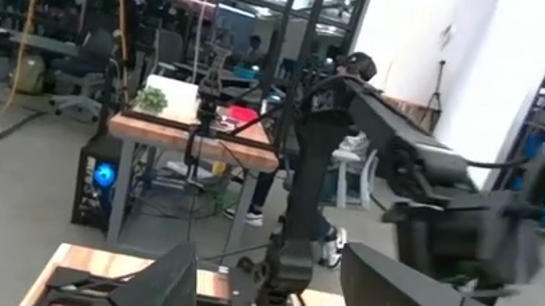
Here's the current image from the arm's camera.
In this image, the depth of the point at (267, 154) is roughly 2.03 meters.
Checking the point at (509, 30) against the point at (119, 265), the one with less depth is the point at (119, 265).
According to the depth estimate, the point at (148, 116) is 2.06 meters from the camera.
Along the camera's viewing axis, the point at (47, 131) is 4.04 meters out.
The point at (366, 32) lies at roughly 5.13 meters from the camera.
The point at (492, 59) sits 4.27 meters from the camera.
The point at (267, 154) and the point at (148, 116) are 0.60 meters apart.
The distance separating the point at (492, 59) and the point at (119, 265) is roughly 4.30 meters.
